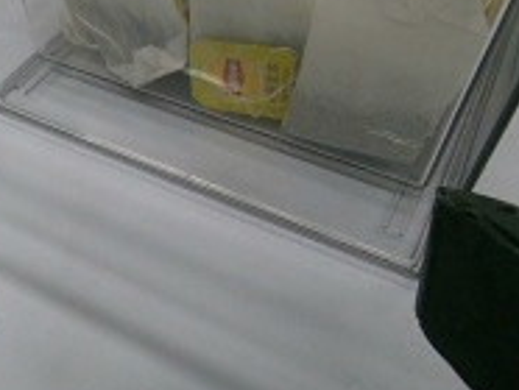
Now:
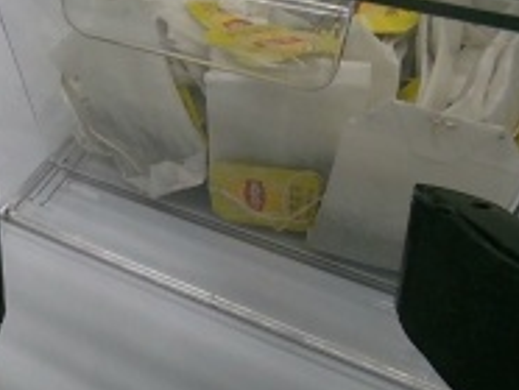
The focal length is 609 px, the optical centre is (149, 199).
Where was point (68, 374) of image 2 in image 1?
[46, 241]
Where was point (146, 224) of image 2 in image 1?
[129, 114]
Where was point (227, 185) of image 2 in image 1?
[207, 66]
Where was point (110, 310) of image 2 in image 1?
[89, 188]
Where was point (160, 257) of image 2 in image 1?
[141, 143]
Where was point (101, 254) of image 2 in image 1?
[84, 140]
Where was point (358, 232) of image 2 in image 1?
[330, 110]
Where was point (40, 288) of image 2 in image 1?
[23, 167]
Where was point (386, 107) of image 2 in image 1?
out of view
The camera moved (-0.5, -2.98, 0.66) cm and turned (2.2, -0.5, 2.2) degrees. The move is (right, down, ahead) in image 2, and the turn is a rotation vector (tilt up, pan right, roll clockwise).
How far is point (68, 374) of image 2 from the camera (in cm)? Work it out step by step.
In image 1: (46, 241)
Lens distortion: small
With the camera's turn undone = (46, 241) rotated by (-2.2, 0.5, -2.2) degrees = (53, 268)
Disparity in y = 268 − 374 = -106 px
Pixels from centre = 268 − 199 = 69 px
Depth = (focal length × move down − pixels from centre × move ahead) / disparity = (609 × (-2.98) − 69 × 0.66) / (-106) = (-1814.82 − 45.54) / (-106) = -1860.36 / (-106) = 17.6 cm
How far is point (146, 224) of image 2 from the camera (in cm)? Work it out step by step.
In image 1: (129, 114)
Lens distortion: small
With the camera's turn undone = (129, 114) rotated by (-2.2, 0.5, -2.2) degrees = (132, 138)
Disparity in y = 138 − 224 = -86 px
Pixels from centre = 138 − 199 = -61 px
Depth = (focal length × move down − pixels from centre × move ahead) / disparity = (609 × (-2.98) − (-61) × 0.66) / (-86) = (-1814.82 − (-40.26)) / (-86) = -1774.56 / (-86) = 20.6 cm
